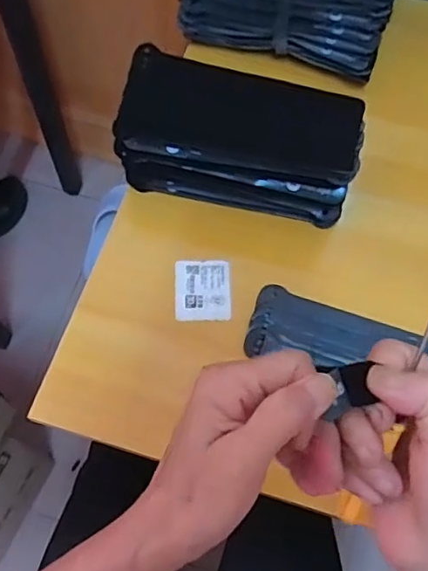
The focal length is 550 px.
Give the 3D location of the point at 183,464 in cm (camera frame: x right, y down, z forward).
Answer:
(-1.3, 7.6, 22.5)

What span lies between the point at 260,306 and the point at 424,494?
0.873 feet

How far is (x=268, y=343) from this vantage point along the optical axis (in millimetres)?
463

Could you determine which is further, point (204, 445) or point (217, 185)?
point (217, 185)

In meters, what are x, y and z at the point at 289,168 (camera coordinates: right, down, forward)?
(0.066, -0.100, 0.492)

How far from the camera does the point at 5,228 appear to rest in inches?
43.32

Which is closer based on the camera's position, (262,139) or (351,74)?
(262,139)

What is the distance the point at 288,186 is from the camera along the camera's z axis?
49.6 centimetres

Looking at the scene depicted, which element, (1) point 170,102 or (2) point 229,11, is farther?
(2) point 229,11

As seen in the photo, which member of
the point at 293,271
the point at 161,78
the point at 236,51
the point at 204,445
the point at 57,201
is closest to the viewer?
the point at 204,445

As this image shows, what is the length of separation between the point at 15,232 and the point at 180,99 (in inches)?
28.35

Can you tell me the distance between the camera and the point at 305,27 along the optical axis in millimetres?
569

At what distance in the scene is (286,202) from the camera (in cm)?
50.9

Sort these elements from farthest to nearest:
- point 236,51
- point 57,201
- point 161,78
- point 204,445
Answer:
point 57,201 → point 236,51 → point 161,78 → point 204,445

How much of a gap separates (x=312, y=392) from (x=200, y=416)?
0.05 meters

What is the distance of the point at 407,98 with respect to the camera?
26.66 inches

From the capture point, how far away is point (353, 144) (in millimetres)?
484

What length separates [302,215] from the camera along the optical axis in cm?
51.4

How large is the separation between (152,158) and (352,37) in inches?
9.38

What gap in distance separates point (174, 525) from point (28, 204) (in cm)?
100.7

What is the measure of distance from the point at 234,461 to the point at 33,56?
0.82 metres

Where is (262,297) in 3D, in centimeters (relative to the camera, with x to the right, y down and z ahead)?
(4.3, 1.1, 48.7)

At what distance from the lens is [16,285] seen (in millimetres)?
1046
